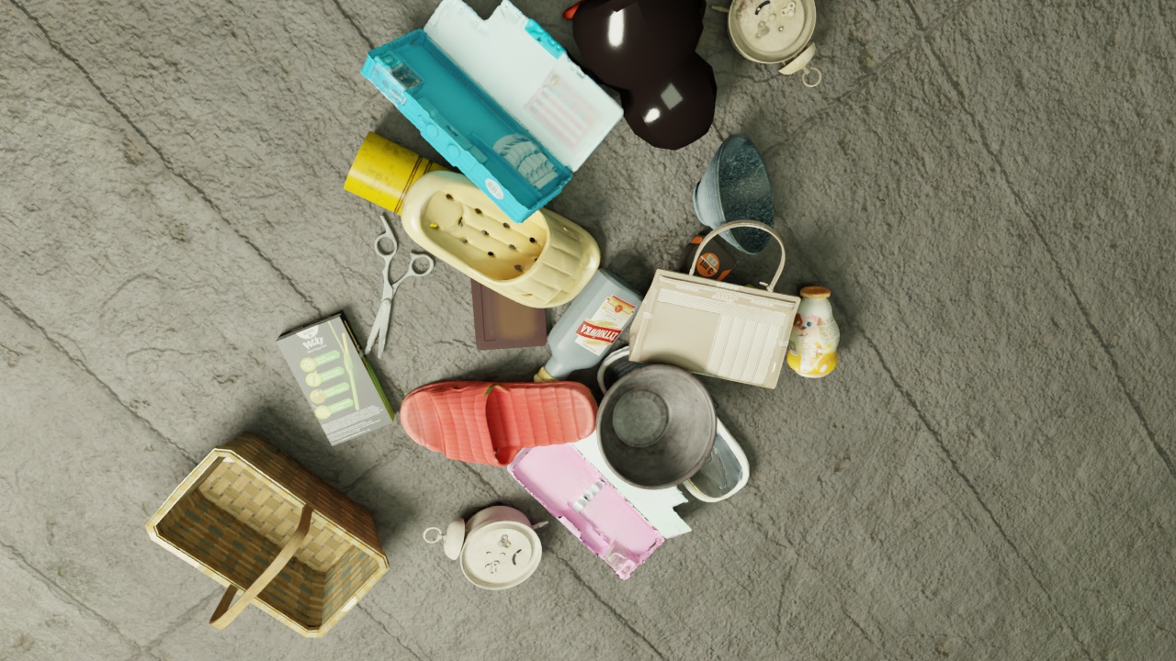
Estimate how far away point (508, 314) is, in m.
1.002
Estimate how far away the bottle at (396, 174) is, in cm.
93.1
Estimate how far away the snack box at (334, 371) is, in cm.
101.1
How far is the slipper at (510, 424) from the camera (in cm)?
100.7
